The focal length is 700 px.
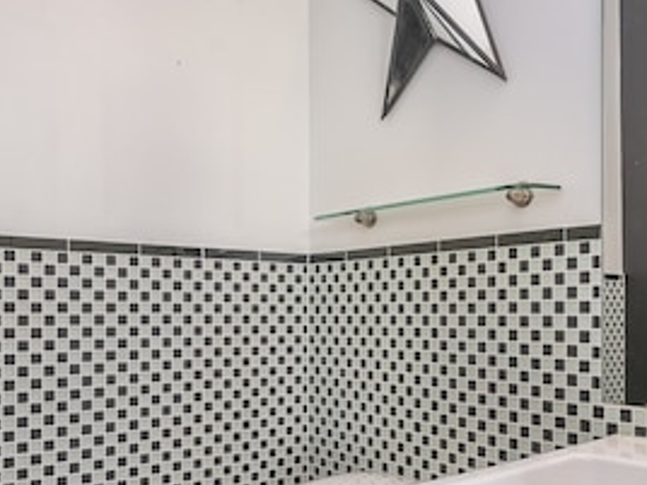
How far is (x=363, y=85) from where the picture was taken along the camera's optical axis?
5.67 ft

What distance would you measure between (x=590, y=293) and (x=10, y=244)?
1.08 metres

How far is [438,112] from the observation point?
1.55m

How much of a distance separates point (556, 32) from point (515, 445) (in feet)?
2.54

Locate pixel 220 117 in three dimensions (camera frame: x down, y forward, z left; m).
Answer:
(-0.29, 1.70, 0.24)

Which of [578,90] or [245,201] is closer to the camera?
[578,90]

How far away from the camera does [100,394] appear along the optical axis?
1427 millimetres

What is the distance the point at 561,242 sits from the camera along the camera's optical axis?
1.28 m

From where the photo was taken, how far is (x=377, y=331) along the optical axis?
1.59 metres

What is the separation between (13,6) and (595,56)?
1.10m

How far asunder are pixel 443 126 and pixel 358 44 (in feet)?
1.15

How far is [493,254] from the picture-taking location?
4.52 feet

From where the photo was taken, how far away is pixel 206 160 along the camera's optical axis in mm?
1665

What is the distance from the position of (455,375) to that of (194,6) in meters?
1.02

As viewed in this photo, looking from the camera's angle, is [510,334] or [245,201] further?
[245,201]

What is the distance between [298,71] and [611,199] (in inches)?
36.2

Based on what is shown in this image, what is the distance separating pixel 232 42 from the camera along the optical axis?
174 centimetres

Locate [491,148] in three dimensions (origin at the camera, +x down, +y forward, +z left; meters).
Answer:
(-0.18, 1.44, -0.34)

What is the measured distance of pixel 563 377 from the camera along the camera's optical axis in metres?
1.24

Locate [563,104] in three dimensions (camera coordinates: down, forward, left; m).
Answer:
(-0.25, 1.32, -0.44)

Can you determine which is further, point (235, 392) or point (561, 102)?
point (235, 392)
